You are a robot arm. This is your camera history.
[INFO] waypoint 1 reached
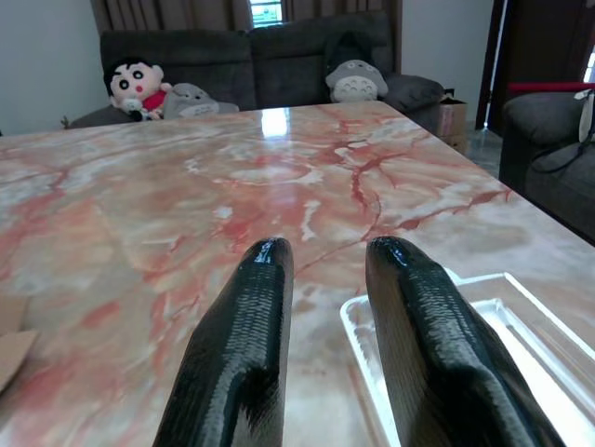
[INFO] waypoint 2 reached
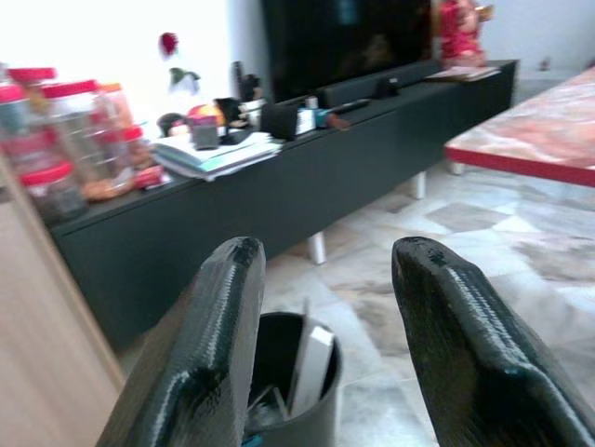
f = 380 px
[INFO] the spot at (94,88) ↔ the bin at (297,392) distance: 835 mm
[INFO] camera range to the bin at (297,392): 835 mm
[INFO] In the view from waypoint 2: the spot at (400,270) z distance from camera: 96 mm
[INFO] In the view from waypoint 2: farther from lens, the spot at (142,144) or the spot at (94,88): the spot at (142,144)
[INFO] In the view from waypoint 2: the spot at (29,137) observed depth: 806 mm
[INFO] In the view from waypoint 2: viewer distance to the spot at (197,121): 1020 mm
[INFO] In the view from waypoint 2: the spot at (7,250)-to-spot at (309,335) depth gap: 210 mm
